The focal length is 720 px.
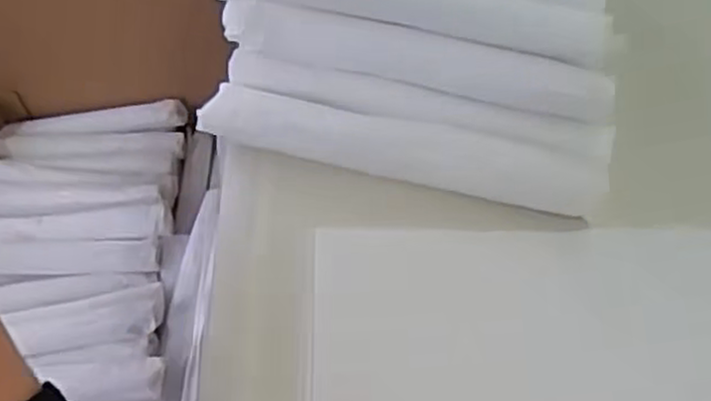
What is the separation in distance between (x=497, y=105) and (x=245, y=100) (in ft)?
0.635

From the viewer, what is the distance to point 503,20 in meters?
0.531

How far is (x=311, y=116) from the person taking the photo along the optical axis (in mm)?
554

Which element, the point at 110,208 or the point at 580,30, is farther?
the point at 110,208

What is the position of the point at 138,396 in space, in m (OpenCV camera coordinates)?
(-0.255, 0.231, 0.898)

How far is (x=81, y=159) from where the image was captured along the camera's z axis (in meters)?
1.113

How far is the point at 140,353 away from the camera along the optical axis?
36.01 inches

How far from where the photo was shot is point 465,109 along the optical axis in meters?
0.538

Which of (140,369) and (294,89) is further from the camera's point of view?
(140,369)

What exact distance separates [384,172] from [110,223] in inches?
23.12

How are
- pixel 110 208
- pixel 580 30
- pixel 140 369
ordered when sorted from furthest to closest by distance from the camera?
1. pixel 110 208
2. pixel 140 369
3. pixel 580 30

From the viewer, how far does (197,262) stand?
995 millimetres

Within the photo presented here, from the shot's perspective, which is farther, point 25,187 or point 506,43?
point 25,187

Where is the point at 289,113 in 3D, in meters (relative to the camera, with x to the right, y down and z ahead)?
(-0.050, -0.067, 0.556)

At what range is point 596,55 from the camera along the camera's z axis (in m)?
0.514

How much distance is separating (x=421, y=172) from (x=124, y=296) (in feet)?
1.827

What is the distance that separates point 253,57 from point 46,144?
0.702 metres

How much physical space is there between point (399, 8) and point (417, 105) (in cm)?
7.5

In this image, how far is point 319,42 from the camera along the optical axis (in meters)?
0.553

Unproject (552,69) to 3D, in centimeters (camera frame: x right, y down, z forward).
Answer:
(14.8, -9.8, 52.5)

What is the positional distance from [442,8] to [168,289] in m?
0.611

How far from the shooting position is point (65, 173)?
1.087 meters

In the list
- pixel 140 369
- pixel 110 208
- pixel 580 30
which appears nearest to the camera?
pixel 580 30
